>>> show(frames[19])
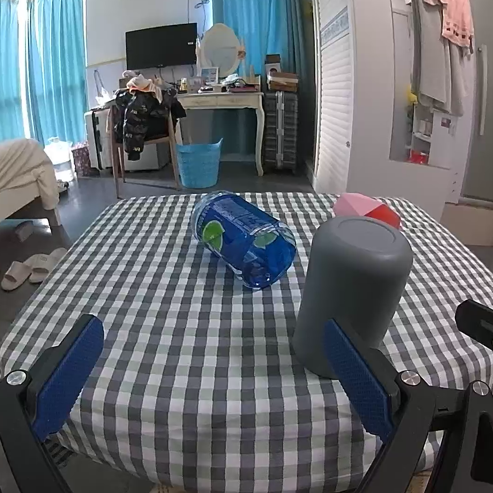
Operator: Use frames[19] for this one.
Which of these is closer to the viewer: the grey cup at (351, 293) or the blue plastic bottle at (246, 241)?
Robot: The grey cup
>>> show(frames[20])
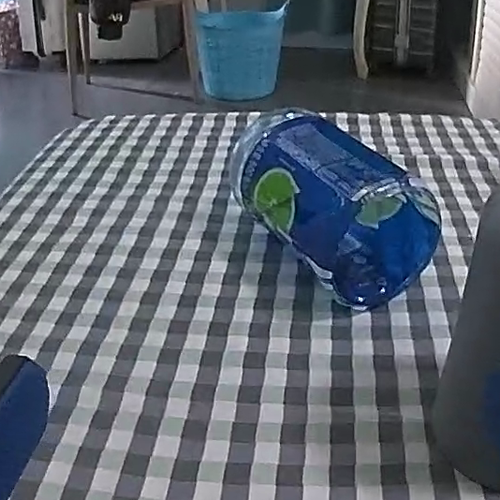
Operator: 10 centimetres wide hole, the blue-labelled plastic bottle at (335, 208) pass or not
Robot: Yes
